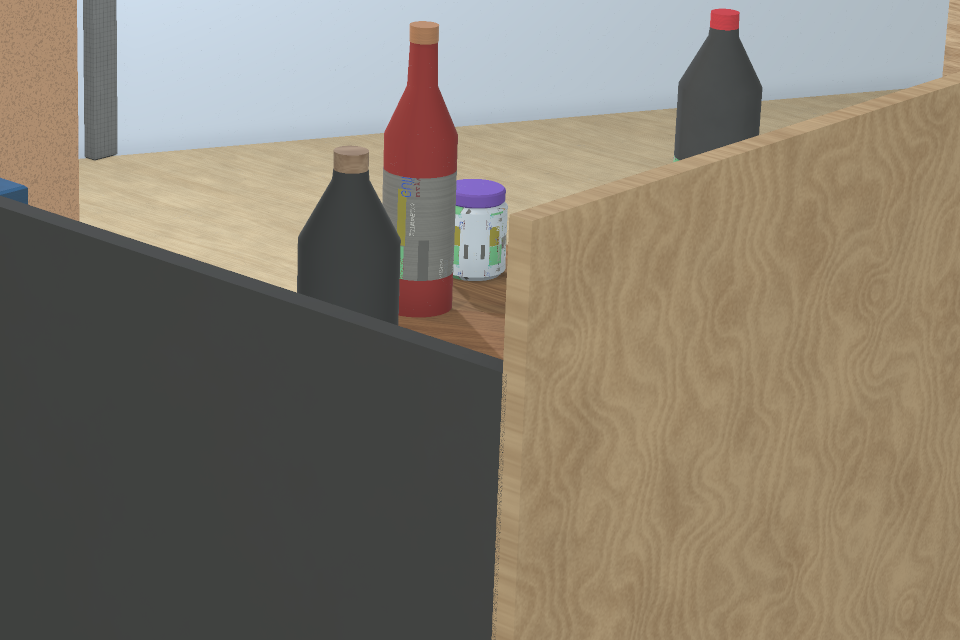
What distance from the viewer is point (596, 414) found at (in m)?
2.007

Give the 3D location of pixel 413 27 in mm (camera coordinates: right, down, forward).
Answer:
(-67, -295, 2831)

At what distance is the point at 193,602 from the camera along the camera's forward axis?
2.218 m

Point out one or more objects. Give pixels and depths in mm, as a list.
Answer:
- jar (480,230): 3008 mm

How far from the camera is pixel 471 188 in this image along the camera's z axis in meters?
3.022

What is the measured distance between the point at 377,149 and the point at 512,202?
1.427ft

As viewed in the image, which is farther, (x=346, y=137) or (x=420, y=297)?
(x=346, y=137)

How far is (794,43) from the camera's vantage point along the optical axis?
20.413 ft

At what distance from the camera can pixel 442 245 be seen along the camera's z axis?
289.0cm

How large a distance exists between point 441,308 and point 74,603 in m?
0.708

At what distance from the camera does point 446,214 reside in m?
2.882

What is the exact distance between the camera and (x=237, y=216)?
5.286 meters

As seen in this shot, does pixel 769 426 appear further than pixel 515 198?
No

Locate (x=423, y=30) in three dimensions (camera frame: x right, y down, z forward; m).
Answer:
(-0.057, -0.292, 2.828)

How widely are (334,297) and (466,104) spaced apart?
3590 millimetres

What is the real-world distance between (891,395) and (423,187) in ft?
2.264

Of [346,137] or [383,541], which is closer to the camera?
[383,541]

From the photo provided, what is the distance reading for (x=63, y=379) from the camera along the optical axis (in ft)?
7.414
